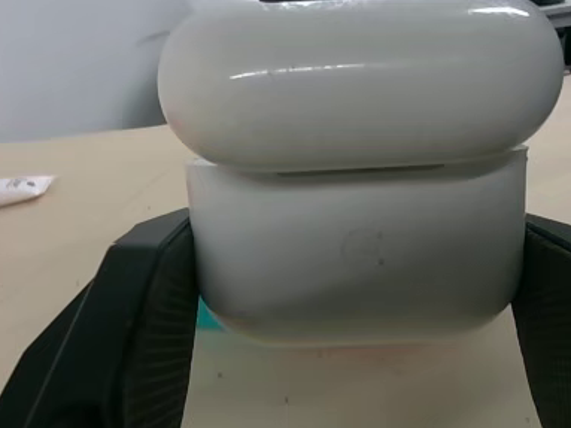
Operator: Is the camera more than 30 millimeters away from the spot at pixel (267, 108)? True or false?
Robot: true
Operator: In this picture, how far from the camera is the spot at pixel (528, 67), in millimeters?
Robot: The spot at pixel (528, 67) sits about 73 millimeters away.
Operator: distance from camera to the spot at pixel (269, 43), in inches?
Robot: I'd say 2.9 inches.
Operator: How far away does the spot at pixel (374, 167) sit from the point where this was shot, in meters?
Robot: It's roughly 0.080 meters from the lens.
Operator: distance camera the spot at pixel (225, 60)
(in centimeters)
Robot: Its depth is about 7.5 centimeters.
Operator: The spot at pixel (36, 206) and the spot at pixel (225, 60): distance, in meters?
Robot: About 0.554 meters, straight-line.
